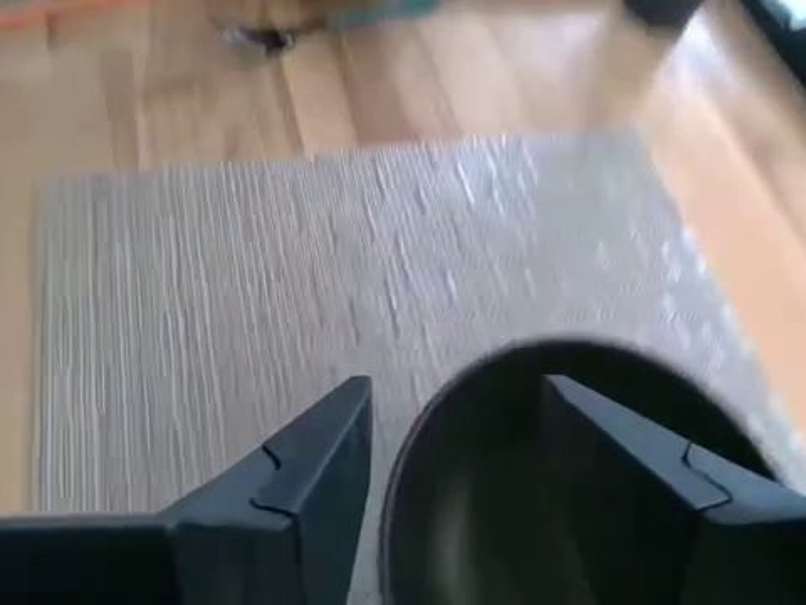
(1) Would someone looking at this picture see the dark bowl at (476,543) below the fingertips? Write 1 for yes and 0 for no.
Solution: 1
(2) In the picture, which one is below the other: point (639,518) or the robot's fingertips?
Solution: point (639,518)
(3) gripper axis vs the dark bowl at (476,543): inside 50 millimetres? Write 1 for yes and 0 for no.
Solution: 0
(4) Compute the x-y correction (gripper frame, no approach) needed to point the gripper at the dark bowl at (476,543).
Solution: right: 14 millimetres, then down: 106 millimetres
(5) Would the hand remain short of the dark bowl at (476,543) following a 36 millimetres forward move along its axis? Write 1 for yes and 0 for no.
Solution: 1
